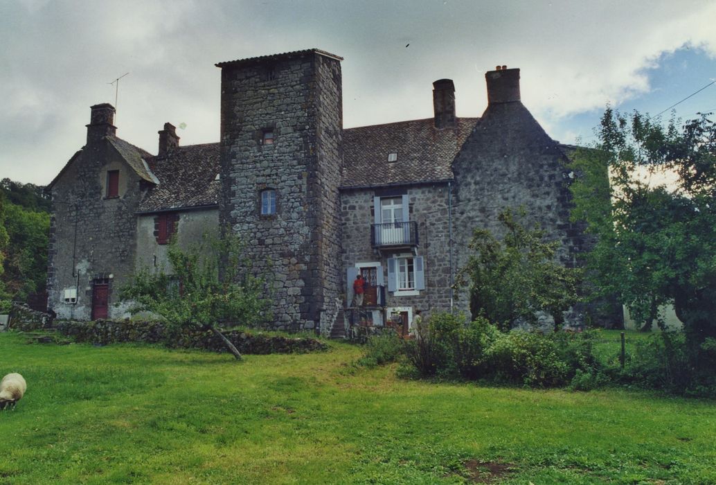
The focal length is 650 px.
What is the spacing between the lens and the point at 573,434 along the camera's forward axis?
9.30 metres

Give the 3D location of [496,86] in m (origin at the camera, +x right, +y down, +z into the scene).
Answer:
(5.19, -5.81, 24.25)

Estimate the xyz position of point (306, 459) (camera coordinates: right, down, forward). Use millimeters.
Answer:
(-686, 2888, 8633)

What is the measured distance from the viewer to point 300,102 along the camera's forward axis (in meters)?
23.0

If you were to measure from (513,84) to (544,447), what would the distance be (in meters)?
18.0

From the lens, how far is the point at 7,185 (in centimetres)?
5081

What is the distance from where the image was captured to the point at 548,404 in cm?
1138

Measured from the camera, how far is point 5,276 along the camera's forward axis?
37625mm

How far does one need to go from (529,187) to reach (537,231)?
6.35m

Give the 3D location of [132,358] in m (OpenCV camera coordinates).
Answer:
(-5.69, 2.93, 16.39)

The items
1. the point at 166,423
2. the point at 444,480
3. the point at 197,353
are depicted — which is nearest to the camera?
the point at 444,480

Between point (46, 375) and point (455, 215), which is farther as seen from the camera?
point (455, 215)

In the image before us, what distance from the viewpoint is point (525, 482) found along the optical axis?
751cm

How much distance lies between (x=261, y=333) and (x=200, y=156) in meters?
12.6

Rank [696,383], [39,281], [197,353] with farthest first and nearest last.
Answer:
[39,281], [197,353], [696,383]

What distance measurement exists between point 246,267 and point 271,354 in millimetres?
4847

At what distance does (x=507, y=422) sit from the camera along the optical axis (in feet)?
32.8

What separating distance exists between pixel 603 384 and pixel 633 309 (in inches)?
65.6

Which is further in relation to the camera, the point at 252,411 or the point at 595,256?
the point at 595,256

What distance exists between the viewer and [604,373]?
1341 centimetres

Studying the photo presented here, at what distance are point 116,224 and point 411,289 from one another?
12.9 metres

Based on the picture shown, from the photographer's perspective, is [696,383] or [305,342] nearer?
[696,383]

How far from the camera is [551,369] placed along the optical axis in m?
13.6
